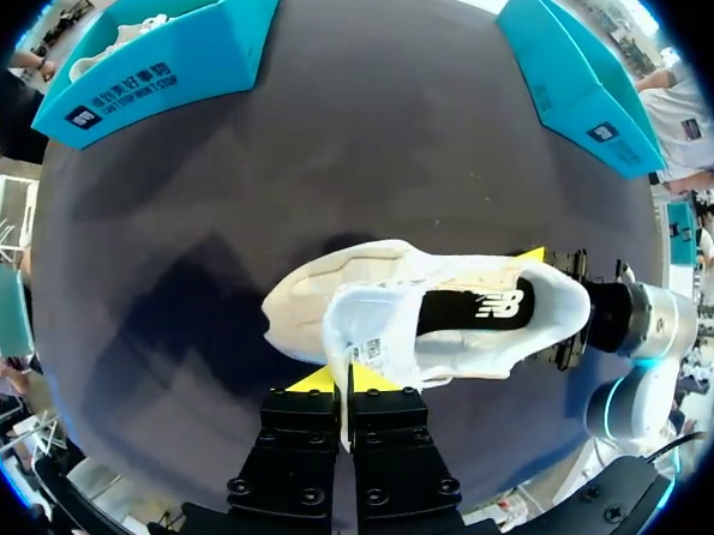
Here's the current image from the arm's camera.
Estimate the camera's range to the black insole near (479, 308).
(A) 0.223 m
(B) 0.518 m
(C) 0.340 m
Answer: (A)
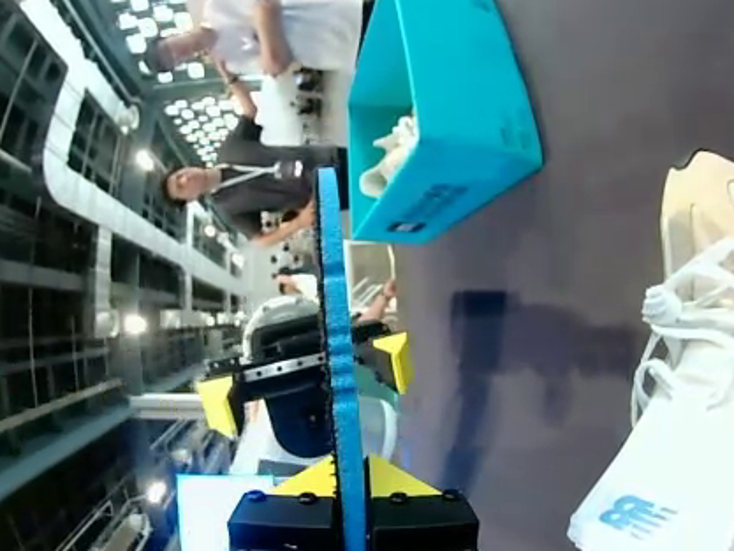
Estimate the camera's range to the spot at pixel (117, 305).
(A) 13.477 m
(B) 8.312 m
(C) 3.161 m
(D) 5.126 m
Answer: (D)
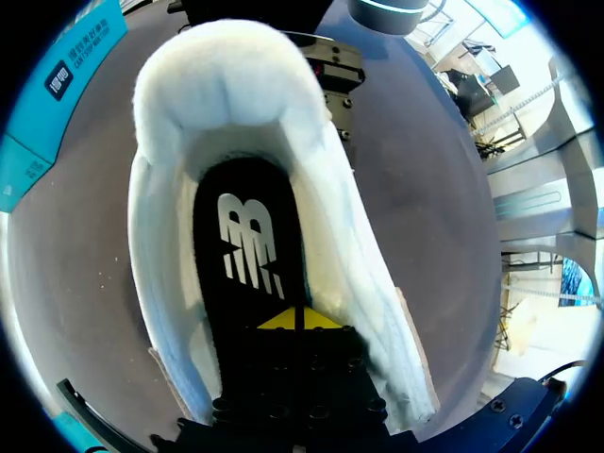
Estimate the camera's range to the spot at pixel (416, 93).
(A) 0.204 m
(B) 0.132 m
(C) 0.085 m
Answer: (A)
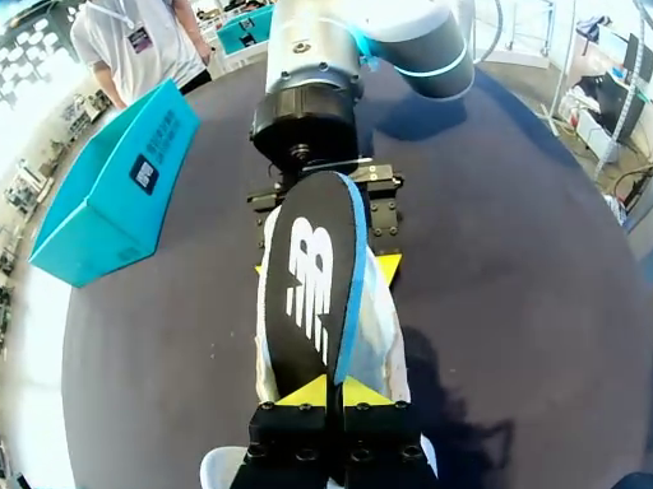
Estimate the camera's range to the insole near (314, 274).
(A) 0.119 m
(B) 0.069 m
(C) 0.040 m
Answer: (A)
